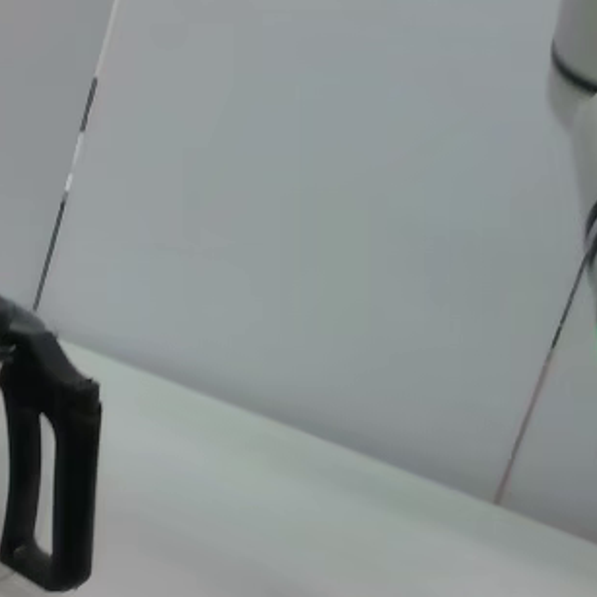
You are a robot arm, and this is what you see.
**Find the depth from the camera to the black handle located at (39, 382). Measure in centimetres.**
49.1 cm

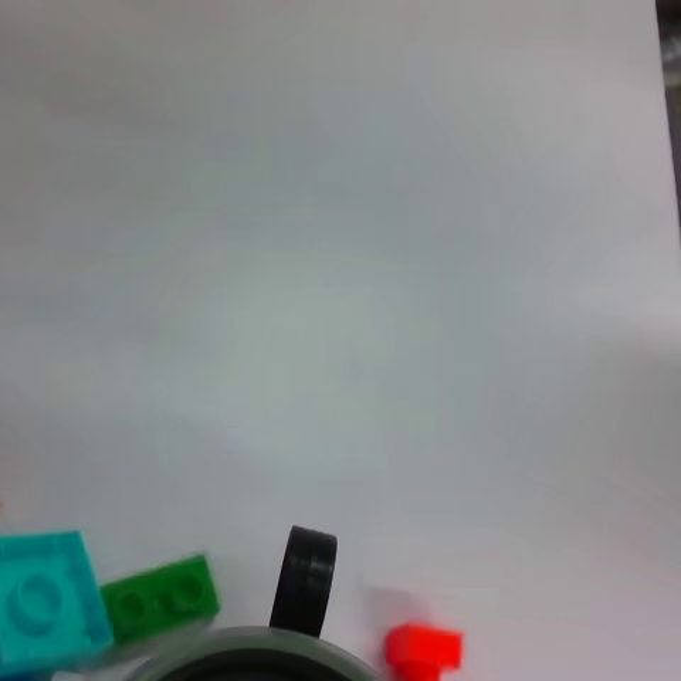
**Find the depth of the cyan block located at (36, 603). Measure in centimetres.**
21.8 cm

